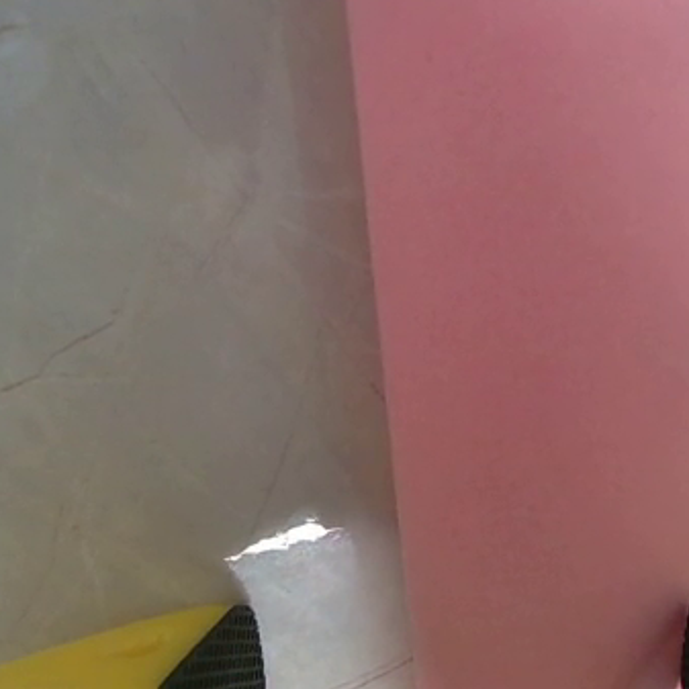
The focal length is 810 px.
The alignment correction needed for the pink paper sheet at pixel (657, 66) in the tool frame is 2.1 centimeters right and 6.1 centimeters up.
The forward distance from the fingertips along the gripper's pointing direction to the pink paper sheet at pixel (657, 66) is 2.3 centimeters.
